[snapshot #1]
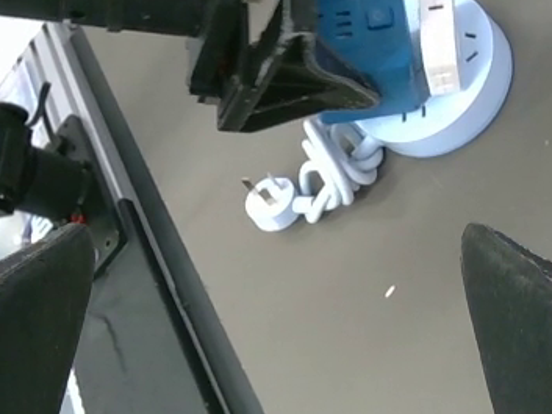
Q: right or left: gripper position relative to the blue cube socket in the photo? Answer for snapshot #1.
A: Left
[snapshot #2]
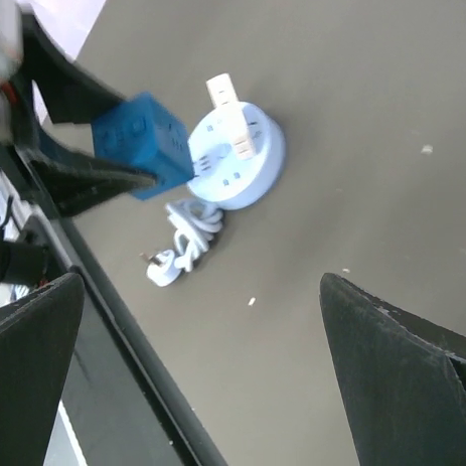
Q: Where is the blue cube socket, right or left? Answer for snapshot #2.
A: Left
